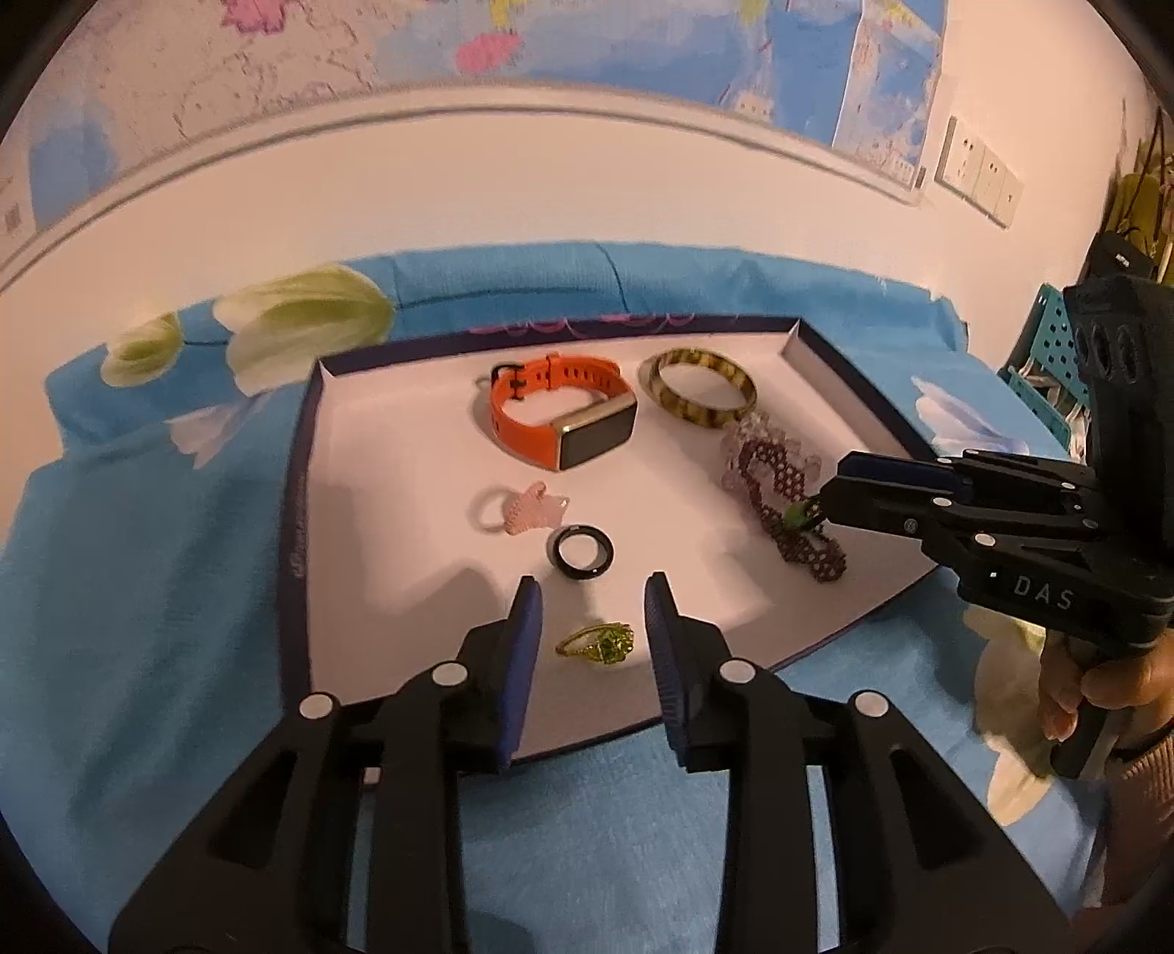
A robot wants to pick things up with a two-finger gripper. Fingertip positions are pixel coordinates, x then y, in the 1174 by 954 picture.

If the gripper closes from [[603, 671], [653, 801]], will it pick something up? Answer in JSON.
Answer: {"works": true}

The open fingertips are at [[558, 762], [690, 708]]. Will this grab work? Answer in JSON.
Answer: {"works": false, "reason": "finger_hits_object"}

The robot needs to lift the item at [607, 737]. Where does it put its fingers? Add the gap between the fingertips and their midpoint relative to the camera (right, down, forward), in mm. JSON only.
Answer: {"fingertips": [[574, 710], [600, 787]], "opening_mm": 26, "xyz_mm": [-1, 80, 113]}

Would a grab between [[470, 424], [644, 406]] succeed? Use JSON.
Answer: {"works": true}

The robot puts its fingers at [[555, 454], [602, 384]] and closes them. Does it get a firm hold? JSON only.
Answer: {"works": false, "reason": "too_narrow"}

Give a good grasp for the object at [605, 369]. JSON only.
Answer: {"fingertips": [[465, 404], [652, 423]]}

